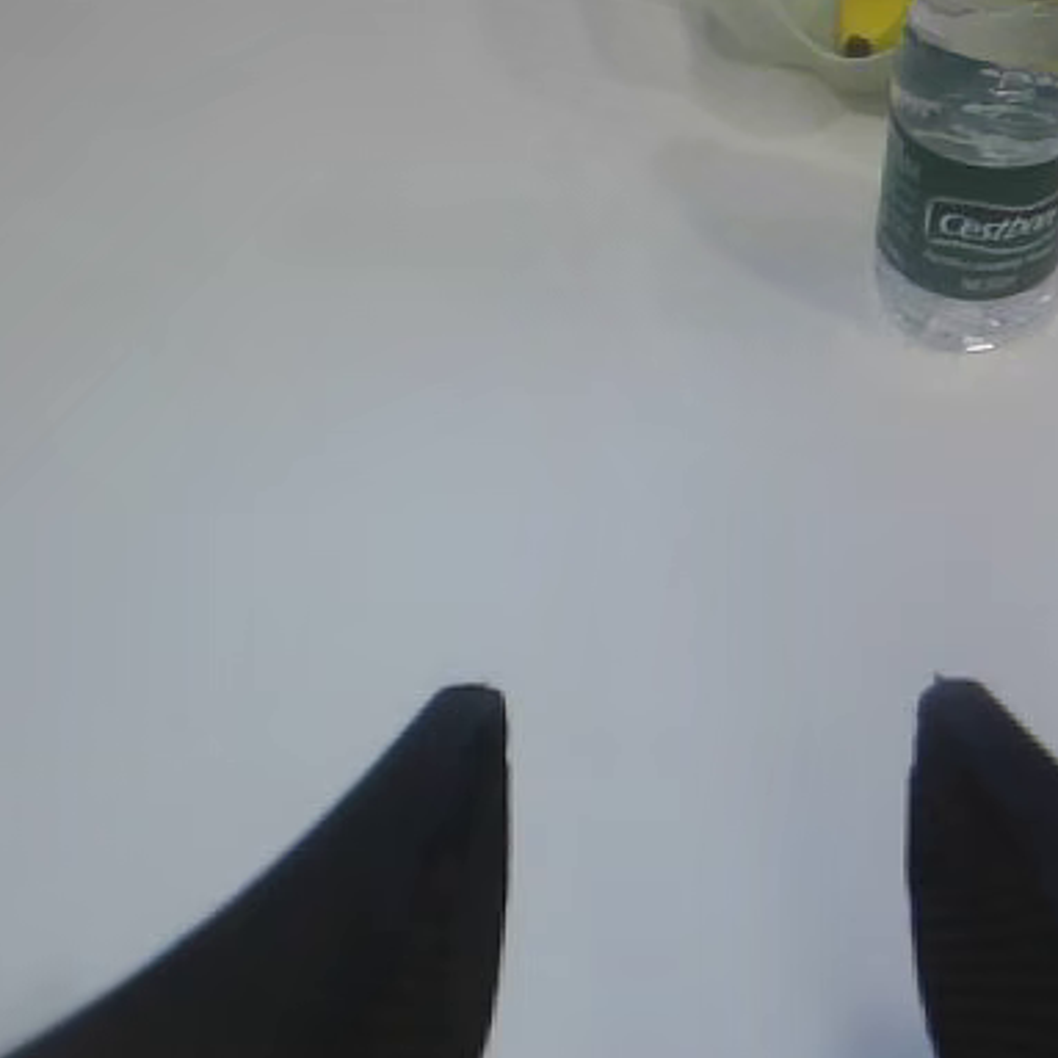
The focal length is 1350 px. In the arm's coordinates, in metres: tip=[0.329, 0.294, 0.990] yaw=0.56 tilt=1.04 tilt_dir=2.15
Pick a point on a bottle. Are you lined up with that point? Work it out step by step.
Bottle: at (1001, 62)
Spot straight below the gripper: below the image
Gap right in the image ≈ 0.078 m
Gap up in the image ≈ 0.251 m
Image right, in the arm's axes = (cos(yaw), sin(yaw)) = (cos(0.56), sin(0.56)) = (0.847, 0.531)
Image up, in the arm's axes = (-sin(yaw), cos(yaw)) = (-0.531, 0.847)
Move = gap right × image right + gap up × image up = 0.078 × (0.847, 0.531) + 0.251 × (-0.531, 0.847) = (-0.067, 0.254) m
New position = tip + move = (0.329, 0.294) + (-0.067, 0.254) = (0.262, 0.548) m
Length of the move = √((-0.067)² + 0.254²) = 0.263 m
Lined up (within 0.02 m)? 0.263 ≥ 0.02, so no
